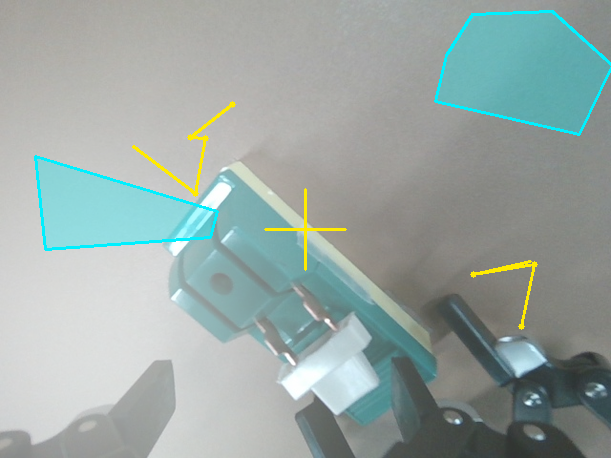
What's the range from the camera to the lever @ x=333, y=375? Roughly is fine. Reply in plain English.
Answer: Estimated at 0.13 metres.
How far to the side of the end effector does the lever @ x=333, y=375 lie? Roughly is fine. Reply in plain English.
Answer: That's 0.02 metres to the right.
